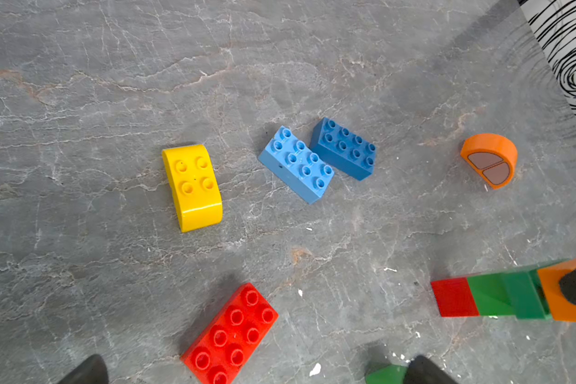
The gap between the jaw tips and the small green brick @ (486, 286) is about twenty-five centimetres.
The distance separating the light blue brick @ (296, 165) from the fingertips is nineteen centimetres.
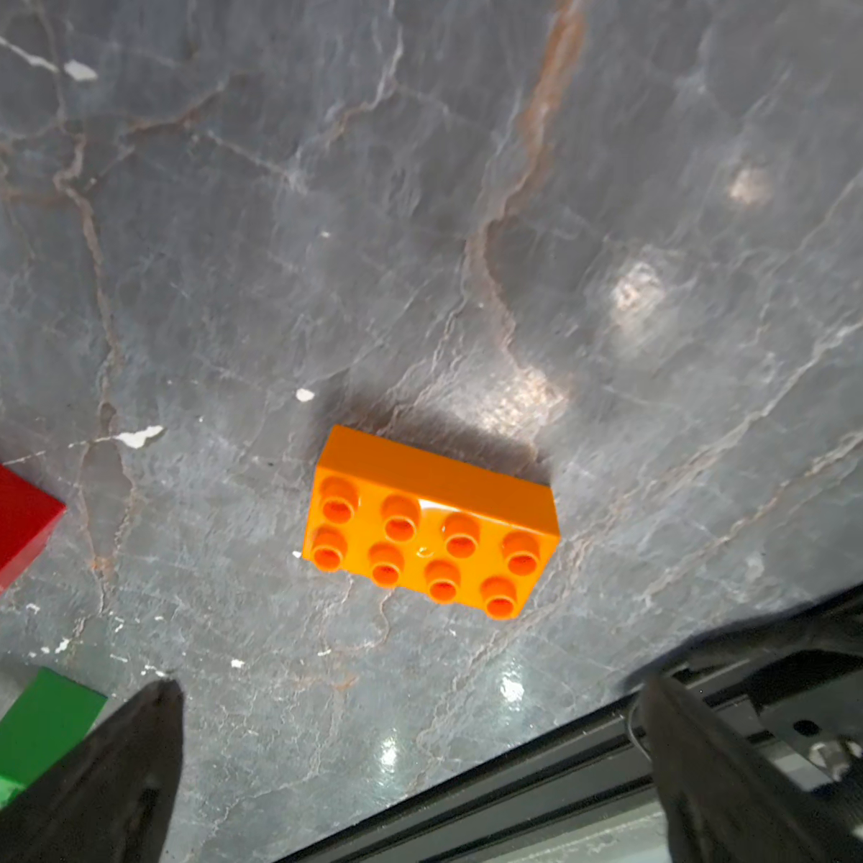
The gap between the jaw tips and the orange oblong lego brick @ (446, 528) is about four centimetres.
The distance separating the green square brick @ (52, 714) from the fingertips is twenty-one centimetres.
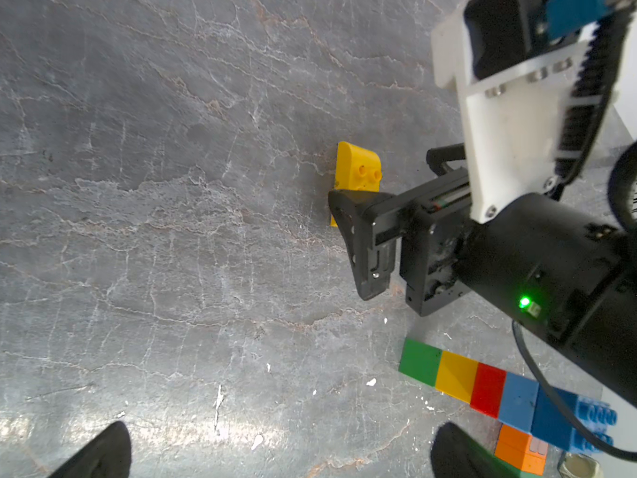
The gap between the jaw tips and the light blue lego brick @ (520, 388) is about twenty centimetres.
The distance separating the yellow brick @ (457, 369) from the fingertips is twenty-one centimetres.
